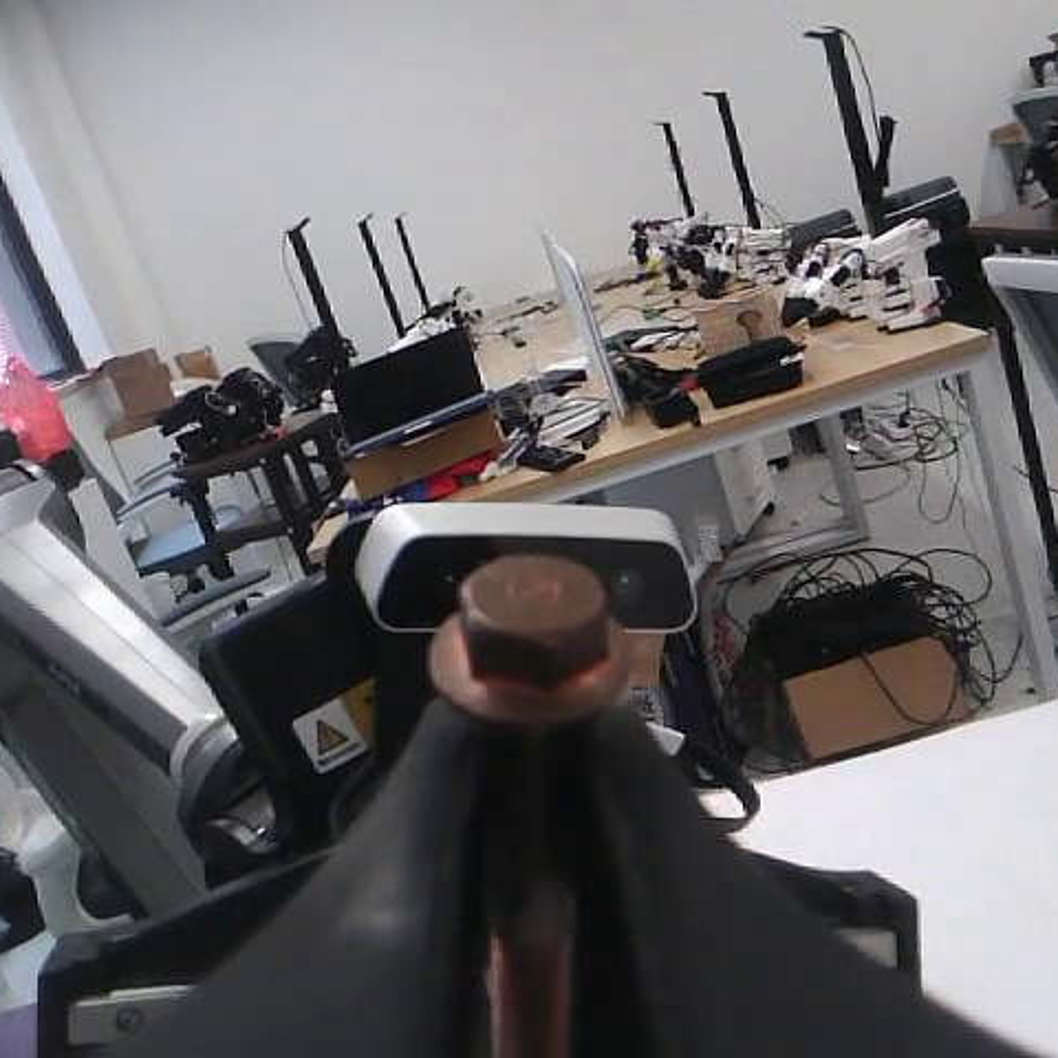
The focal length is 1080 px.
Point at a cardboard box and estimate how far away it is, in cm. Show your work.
Pixel: (378, 472)
Endpoints: (353, 482), (498, 428)
Apparent size = sqrt((498 - 353)**2 + (482 - 428)**2) = 155 px
Actual size ~ 28.2 cm
Depth = focal length * actual size / apparent size = 1080 * 28.2 / 155 = 196.5 cm
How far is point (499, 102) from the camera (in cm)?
455.9
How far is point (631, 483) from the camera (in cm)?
313.1
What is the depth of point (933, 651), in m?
1.986
